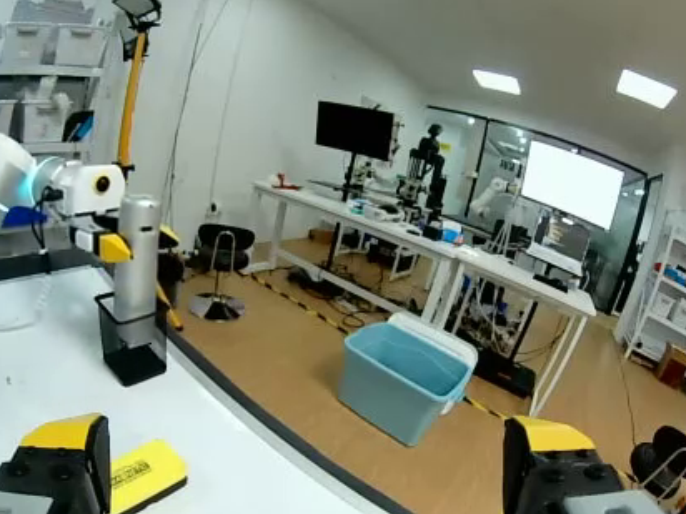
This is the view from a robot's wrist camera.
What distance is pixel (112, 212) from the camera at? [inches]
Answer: Its depth is about 15.3 in.
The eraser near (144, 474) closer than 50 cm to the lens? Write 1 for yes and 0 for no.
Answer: 1
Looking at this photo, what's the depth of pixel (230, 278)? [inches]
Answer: That's 103.1 in.
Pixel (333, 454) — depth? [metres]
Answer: Depth: 1.244 m.
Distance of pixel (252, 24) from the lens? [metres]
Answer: I'd estimate 2.525 m.
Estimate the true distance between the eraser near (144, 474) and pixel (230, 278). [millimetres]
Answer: Around 2489 mm, point to point.
